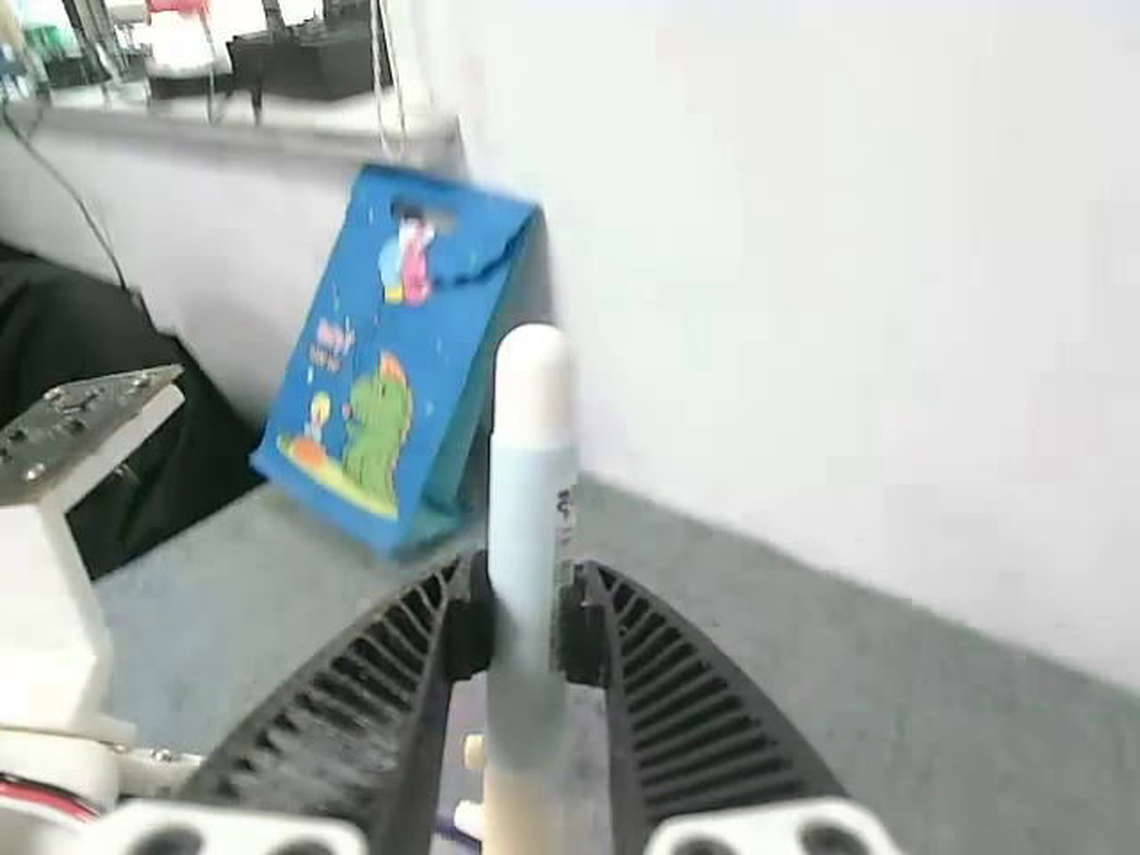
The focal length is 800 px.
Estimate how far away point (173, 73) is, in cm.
76.3
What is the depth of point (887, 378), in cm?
43.9
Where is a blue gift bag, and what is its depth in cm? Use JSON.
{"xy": [374, 417], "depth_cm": 56.9}
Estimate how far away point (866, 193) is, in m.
0.393
